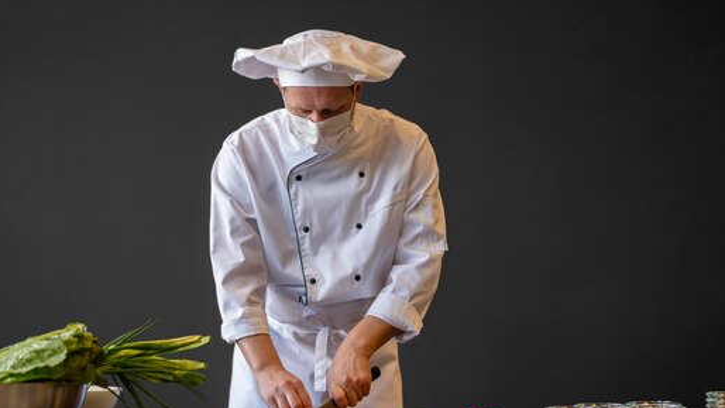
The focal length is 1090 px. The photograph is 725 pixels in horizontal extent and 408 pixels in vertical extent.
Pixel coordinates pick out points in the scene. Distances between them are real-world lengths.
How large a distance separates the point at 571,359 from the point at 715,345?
24.8 inches

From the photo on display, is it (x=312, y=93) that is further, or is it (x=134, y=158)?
(x=134, y=158)

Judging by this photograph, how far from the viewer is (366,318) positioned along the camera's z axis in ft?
8.21

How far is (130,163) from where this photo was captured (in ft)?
14.2

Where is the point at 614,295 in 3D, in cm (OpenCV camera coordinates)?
(105, 38, 460)

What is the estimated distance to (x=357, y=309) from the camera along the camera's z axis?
274 cm

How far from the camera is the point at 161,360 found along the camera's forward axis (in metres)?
2.06

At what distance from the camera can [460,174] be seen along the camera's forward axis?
4.53 m

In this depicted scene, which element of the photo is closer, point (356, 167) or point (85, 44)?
point (356, 167)

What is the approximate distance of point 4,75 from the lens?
4.27 meters

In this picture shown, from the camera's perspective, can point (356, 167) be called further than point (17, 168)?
No

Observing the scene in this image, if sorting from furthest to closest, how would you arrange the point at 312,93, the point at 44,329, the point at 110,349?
1. the point at 44,329
2. the point at 312,93
3. the point at 110,349

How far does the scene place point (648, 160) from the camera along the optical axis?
4.64 meters

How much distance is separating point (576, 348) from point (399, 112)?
48.1 inches

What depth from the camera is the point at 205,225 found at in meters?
4.35

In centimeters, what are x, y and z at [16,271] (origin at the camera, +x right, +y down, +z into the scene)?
(-135, 26, 423)

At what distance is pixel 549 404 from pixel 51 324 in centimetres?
203

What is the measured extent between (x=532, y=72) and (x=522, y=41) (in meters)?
0.14

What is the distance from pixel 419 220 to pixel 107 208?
2.01 meters

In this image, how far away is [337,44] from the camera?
2490 mm

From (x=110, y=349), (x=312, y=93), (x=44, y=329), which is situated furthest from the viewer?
(x=44, y=329)

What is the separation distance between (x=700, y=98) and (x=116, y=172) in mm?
2463

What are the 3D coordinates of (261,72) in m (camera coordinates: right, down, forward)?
(-0.24, -0.31, 2.61)
